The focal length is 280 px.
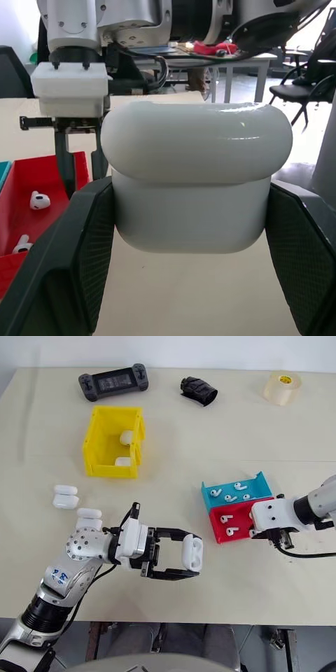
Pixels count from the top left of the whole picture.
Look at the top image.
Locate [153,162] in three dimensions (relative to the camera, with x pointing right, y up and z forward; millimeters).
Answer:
(-4, 1, 74)

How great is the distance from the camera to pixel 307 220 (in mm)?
70

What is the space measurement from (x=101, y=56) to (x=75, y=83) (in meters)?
0.051

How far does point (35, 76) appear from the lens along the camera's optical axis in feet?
0.635

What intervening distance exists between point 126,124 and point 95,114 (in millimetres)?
156

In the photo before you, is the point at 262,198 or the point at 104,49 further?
the point at 104,49

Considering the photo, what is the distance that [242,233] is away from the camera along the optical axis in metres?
0.086

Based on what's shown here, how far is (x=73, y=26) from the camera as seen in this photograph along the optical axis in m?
0.210

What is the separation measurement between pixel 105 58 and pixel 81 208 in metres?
0.199

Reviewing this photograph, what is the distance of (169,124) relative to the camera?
7.3cm

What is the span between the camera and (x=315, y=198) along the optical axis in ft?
0.253

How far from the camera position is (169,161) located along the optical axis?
7.3cm

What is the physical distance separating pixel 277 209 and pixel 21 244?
272 millimetres

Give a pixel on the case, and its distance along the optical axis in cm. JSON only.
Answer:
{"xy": [194, 185], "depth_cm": 8.0}

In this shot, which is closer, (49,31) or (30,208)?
(49,31)

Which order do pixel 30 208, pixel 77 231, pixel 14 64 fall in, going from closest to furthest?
pixel 77 231, pixel 30 208, pixel 14 64

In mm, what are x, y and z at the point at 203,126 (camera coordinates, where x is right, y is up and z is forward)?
(9, 11, 72)

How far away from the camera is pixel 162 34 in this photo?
25.1cm
